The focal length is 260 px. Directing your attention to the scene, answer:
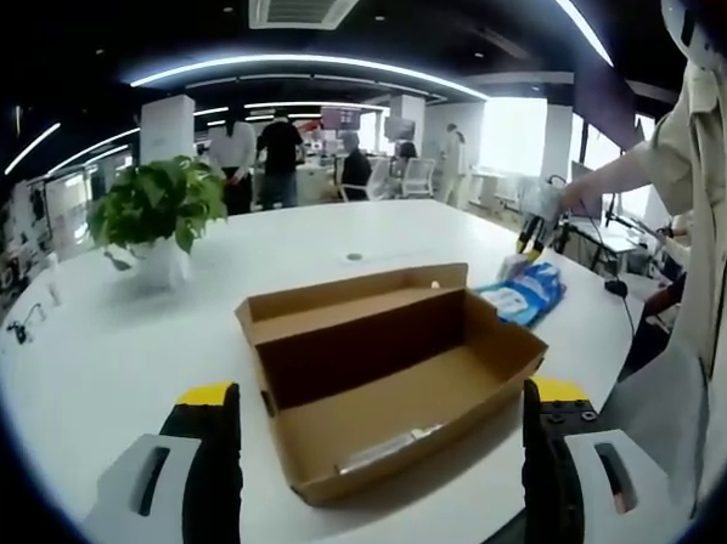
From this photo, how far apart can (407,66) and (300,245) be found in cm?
467.9

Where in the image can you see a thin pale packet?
(388, 448)

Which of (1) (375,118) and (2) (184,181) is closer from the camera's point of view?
(2) (184,181)

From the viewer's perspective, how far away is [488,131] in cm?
456.5

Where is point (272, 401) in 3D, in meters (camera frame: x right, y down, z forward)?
(-0.084, 0.117, 0.203)

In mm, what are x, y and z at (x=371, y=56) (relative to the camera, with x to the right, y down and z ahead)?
(49, -3656, 3223)

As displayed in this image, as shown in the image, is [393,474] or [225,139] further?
[225,139]

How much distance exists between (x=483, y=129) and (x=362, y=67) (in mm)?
2944

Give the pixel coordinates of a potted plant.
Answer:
(155, 213)

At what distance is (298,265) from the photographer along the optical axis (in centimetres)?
60.0

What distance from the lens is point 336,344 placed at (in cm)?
28.3

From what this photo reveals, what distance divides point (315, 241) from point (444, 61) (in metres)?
4.854

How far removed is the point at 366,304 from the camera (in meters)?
0.433

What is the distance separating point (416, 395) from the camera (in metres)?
0.286

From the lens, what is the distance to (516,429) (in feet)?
0.735

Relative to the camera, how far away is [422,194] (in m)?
3.444

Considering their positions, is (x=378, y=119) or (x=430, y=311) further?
(x=378, y=119)

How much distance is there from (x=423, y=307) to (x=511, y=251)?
1.840 ft

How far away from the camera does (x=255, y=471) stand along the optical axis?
186 millimetres

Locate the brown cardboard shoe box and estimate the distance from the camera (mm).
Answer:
(385, 358), 324 mm
